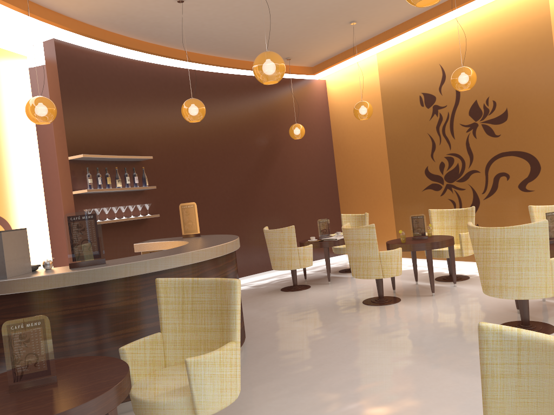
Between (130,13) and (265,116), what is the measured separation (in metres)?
3.57

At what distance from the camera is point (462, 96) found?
7.37 m

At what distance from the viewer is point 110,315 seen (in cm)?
348

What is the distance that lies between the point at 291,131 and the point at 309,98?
1374 mm

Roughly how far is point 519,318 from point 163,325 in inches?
139

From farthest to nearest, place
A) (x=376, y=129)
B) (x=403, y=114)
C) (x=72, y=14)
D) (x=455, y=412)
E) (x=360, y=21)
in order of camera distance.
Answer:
(x=376, y=129) > (x=403, y=114) > (x=360, y=21) > (x=72, y=14) > (x=455, y=412)

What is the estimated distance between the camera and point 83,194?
630 centimetres

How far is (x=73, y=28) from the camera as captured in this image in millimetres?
6054

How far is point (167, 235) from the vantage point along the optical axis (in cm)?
755

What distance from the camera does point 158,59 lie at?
768cm

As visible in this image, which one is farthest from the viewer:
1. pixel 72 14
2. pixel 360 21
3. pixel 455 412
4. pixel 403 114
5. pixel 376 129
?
pixel 376 129

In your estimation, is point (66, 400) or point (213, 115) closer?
point (66, 400)

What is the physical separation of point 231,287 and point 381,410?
4.38 feet

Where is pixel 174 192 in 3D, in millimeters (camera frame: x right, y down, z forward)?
(-1651, -248, 7728)

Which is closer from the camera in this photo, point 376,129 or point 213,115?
point 213,115

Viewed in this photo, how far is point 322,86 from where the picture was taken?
10.0 metres

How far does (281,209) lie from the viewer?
929cm

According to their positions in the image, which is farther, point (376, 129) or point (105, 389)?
point (376, 129)

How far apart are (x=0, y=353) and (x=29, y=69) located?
17.0 feet

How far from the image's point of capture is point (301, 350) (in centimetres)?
451

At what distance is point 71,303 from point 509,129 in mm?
6109

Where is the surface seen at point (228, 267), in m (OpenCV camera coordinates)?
(-0.45, 0.55, 4.41)

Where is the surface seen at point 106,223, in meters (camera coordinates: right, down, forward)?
(-2.35, 0.23, 6.61)
